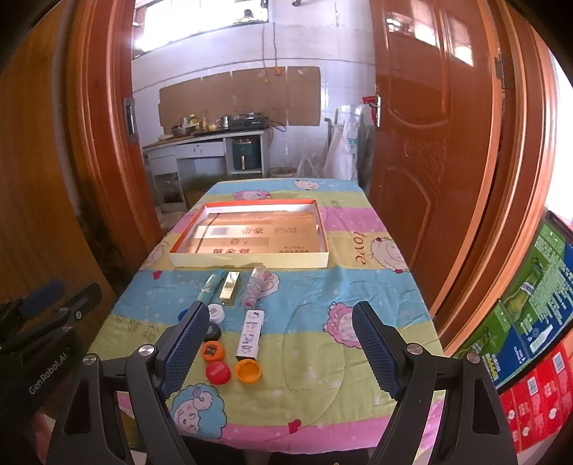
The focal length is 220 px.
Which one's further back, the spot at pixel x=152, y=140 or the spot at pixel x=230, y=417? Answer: The spot at pixel x=152, y=140.
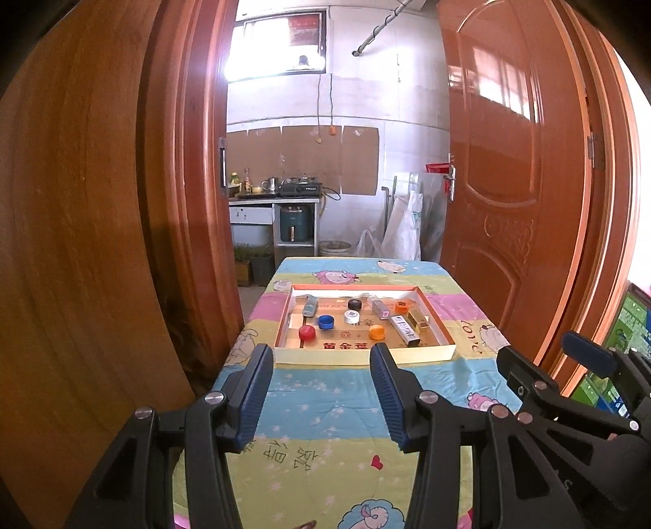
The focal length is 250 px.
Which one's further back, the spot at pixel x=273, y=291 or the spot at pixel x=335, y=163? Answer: The spot at pixel x=335, y=163.
